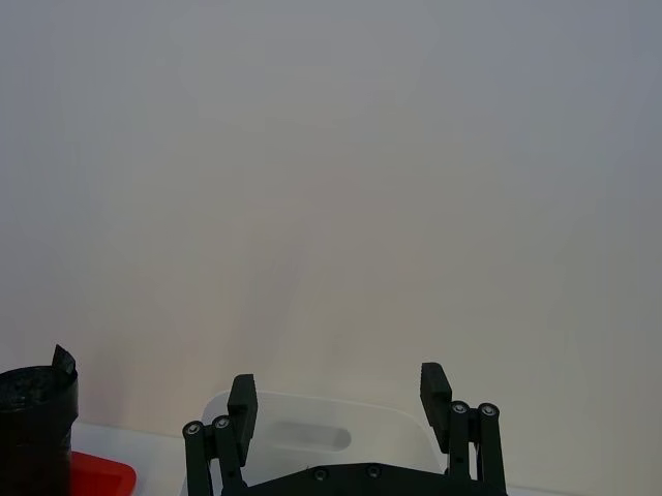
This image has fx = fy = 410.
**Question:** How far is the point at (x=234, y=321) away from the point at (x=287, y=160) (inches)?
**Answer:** approximately 6.2 inches

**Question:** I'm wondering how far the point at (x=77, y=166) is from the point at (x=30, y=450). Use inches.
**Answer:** approximately 8.0 inches

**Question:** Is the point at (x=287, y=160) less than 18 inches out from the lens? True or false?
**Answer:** true

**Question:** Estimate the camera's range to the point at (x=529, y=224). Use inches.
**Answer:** approximately 13.9 inches

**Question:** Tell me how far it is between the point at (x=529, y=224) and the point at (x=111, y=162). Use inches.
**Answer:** approximately 13.8 inches

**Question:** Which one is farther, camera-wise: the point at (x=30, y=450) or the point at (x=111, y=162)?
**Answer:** the point at (x=111, y=162)

